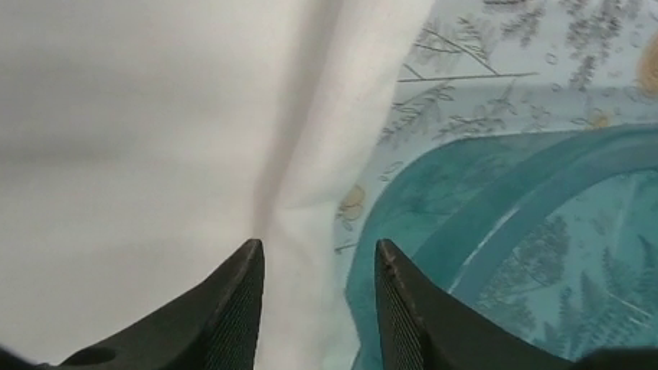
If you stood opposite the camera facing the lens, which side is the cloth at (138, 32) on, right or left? Right.
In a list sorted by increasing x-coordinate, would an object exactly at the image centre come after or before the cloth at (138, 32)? After.
